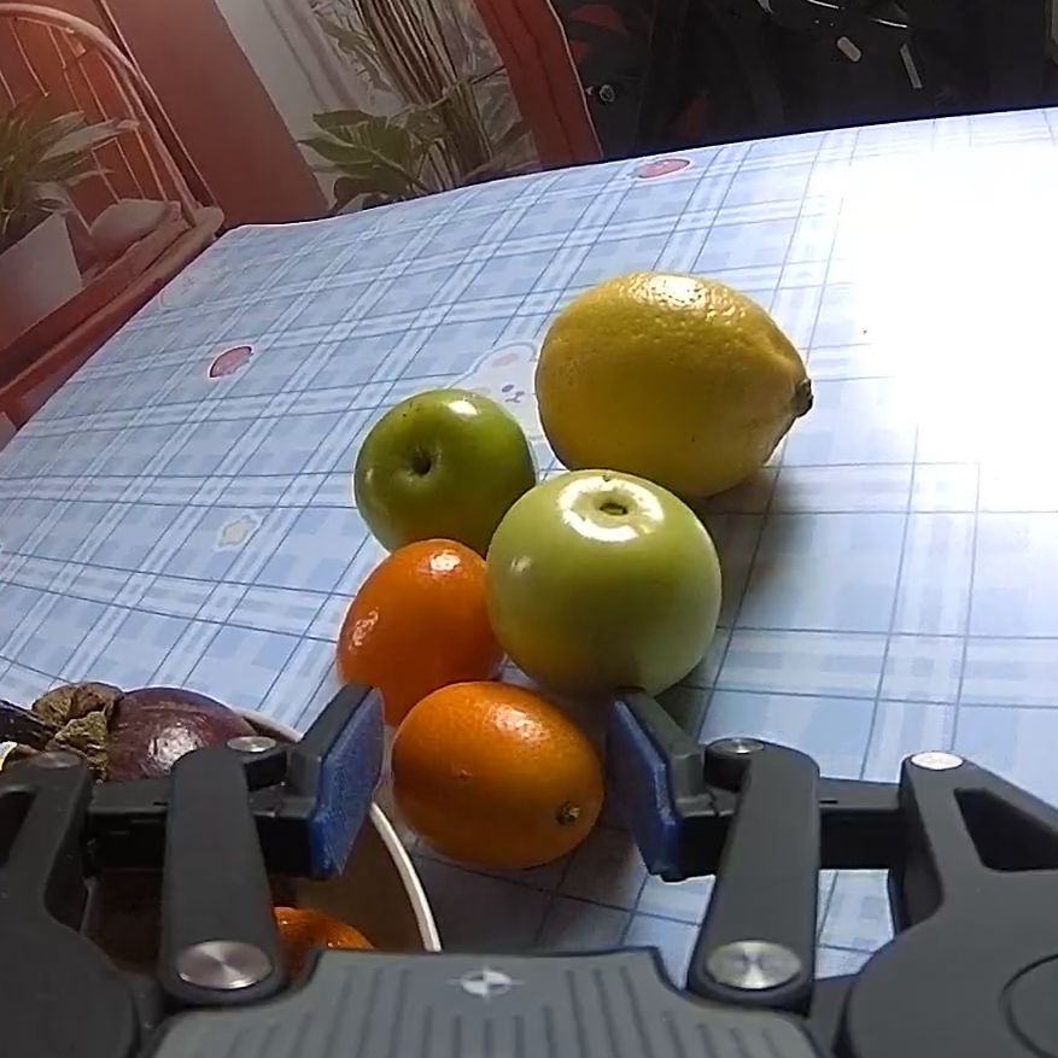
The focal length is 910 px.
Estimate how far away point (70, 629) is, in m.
0.303
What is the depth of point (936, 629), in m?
0.165
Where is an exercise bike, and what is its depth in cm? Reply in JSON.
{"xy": [703, 23], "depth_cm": 99.8}
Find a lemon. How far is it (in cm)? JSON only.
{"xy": [676, 383], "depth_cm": 19.2}
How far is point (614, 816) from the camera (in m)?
0.166
